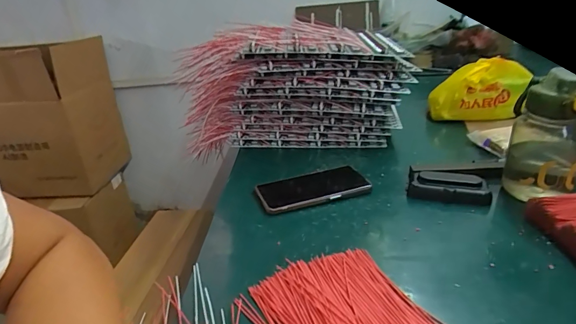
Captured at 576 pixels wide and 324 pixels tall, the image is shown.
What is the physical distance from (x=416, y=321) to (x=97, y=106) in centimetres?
131.7

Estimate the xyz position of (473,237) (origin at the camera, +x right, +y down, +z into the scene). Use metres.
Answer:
(0.221, 0.090, 0.439)

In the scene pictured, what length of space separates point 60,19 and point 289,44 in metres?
1.296

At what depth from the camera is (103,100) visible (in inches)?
53.25

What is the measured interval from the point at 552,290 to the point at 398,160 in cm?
29.2

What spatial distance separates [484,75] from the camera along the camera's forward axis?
0.692m

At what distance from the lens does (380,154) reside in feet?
2.118

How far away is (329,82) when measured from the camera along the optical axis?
2.075ft

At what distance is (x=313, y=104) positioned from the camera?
0.653 m

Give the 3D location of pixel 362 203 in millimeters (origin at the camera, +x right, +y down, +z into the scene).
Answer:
(104, 59, 519)

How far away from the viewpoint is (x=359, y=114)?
64.4cm

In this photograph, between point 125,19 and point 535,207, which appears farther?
point 125,19

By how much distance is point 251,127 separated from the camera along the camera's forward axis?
2.327ft

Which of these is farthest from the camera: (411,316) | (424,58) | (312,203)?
(424,58)

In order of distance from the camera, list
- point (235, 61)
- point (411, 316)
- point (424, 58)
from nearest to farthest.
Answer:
point (411, 316), point (235, 61), point (424, 58)

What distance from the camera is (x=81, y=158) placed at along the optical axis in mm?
1292

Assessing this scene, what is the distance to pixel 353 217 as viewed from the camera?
1.610 feet

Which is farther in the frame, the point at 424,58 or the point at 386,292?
the point at 424,58

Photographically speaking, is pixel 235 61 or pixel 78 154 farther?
pixel 78 154

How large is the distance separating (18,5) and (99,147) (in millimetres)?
680

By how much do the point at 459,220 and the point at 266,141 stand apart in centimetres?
36.9

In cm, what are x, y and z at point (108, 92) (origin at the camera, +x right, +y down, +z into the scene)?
(-67.6, -26.0, 139.3)

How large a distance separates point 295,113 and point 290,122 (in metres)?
0.023
